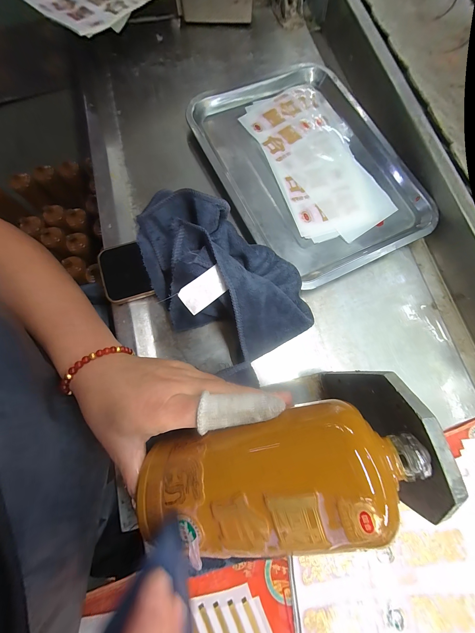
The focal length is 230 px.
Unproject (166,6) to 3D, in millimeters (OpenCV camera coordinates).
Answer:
(-125, -545, 399)

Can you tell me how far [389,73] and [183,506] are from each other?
610 millimetres

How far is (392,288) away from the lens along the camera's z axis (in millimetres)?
312

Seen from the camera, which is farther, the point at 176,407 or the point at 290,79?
the point at 290,79

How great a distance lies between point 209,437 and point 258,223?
0.911ft

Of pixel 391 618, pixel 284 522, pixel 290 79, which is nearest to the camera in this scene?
pixel 284 522

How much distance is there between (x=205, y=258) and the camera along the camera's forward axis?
0.740 feet

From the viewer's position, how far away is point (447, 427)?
27.2 centimetres

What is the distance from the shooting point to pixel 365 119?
36.6 centimetres

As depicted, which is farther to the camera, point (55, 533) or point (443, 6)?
point (443, 6)

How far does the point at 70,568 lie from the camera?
16.5cm

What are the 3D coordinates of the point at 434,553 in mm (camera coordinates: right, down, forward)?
(198, 239, 229)

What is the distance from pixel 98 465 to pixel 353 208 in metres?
0.433

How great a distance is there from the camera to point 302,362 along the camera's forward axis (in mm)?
290

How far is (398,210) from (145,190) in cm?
37.9

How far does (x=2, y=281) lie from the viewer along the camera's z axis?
214 millimetres

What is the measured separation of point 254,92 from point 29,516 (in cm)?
57.2

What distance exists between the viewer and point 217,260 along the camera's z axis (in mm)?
216

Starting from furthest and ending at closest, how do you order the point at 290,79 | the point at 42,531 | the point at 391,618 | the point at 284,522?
the point at 290,79 > the point at 391,618 > the point at 42,531 > the point at 284,522

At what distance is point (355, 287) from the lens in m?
0.310

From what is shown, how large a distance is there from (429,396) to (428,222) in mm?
237

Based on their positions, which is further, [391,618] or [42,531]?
[391,618]

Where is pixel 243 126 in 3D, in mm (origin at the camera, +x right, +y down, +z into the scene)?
(10, -313, 373)
